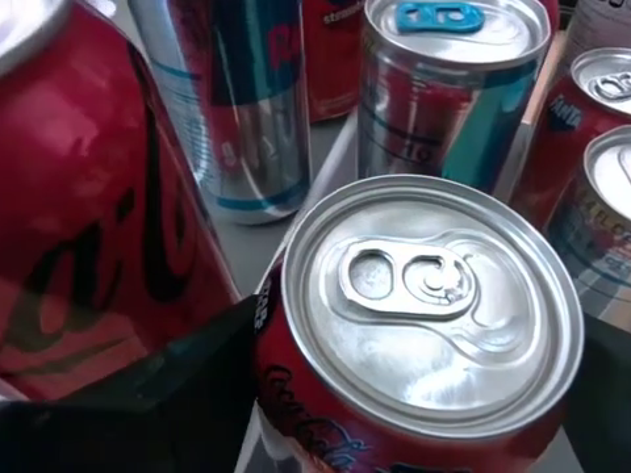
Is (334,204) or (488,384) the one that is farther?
(334,204)

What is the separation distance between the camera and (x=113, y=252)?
7.7cm

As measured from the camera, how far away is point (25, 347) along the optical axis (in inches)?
3.10

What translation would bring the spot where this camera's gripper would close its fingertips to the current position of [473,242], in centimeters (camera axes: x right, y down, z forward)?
(1.0, -1.9, -2.6)

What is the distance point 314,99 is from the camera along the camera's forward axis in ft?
0.710

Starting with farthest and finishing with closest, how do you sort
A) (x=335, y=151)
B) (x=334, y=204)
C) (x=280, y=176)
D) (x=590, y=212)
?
(x=335, y=151), (x=280, y=176), (x=590, y=212), (x=334, y=204)

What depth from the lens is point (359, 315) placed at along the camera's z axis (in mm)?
71

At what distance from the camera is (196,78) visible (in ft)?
0.447

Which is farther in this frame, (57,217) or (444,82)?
(444,82)

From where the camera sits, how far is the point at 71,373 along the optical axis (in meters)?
0.089

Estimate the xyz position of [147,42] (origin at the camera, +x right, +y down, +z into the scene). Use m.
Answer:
(-0.050, -0.058, 0.133)

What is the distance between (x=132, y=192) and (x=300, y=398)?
0.045 meters

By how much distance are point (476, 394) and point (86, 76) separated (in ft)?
0.250

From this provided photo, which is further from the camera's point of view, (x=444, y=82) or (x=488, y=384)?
(x=444, y=82)

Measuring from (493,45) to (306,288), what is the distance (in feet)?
0.265

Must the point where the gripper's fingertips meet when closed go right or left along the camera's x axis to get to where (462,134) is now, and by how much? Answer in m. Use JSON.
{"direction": "right", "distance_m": 0.019}

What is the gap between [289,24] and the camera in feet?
0.433

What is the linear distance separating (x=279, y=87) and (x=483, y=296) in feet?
0.331

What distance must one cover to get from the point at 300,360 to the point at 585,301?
123 millimetres

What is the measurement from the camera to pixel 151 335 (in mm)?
95

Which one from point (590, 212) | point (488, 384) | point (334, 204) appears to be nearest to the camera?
point (488, 384)

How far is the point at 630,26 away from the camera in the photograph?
20.6 cm

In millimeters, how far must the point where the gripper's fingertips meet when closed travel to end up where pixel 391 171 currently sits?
48

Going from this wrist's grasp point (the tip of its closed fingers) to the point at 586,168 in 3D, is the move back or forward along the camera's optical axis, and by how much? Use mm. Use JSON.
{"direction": "forward", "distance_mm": 18}

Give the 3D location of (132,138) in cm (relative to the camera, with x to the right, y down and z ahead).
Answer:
(-3.0, -1.6, 7.3)

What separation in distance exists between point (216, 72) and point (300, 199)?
72mm

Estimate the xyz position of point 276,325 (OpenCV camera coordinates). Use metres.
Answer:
(-0.007, 0.016, 0.077)
